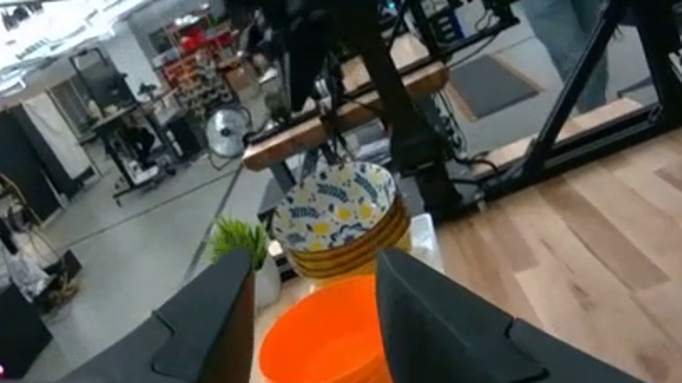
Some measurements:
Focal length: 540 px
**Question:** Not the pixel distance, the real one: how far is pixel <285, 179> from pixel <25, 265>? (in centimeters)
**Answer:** Approximately 316.6 cm.

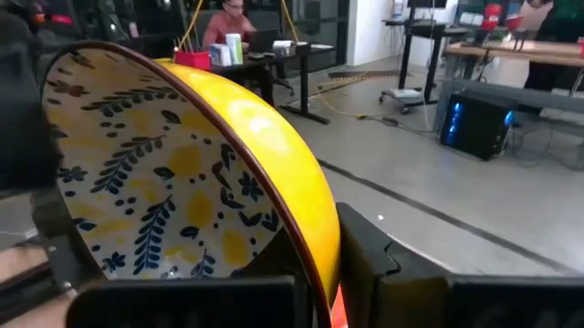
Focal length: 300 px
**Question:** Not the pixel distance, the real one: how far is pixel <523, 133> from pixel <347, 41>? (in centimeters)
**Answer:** Approximately 321.6 cm.

